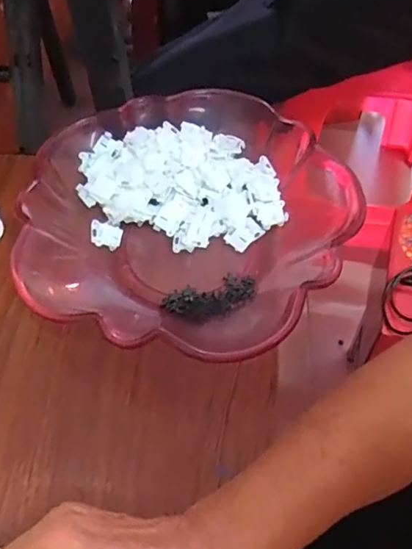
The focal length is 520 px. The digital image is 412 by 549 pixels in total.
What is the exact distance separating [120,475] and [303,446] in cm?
13.8

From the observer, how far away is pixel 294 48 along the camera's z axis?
0.651 metres

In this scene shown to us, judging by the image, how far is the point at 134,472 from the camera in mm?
343

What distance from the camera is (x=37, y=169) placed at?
1.341 feet

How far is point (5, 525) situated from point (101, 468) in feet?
0.210

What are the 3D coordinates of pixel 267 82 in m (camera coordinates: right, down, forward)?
(0.084, -0.262, 0.704)

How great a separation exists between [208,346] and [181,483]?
0.290ft

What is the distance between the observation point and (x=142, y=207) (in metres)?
0.435

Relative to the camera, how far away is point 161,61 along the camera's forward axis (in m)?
0.713

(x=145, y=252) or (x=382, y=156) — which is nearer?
(x=145, y=252)

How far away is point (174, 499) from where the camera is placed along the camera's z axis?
1.080 ft

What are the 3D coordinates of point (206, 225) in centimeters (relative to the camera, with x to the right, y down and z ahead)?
(0.0, -4.1, 43.5)

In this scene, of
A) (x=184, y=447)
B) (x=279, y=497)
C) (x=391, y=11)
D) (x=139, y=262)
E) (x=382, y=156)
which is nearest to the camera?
(x=279, y=497)

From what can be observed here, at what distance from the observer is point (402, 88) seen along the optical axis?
744mm

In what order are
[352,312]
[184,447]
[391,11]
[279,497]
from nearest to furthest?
[279,497], [184,447], [391,11], [352,312]

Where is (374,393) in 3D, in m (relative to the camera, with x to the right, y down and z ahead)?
(0.094, 0.066, 0.291)

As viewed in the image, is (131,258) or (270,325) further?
(131,258)

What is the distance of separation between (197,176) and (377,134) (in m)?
1.050

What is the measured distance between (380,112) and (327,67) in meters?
0.599

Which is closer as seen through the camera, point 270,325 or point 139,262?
point 270,325

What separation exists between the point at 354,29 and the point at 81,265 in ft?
1.555

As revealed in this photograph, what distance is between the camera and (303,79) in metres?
0.683

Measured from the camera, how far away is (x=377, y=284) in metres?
0.983
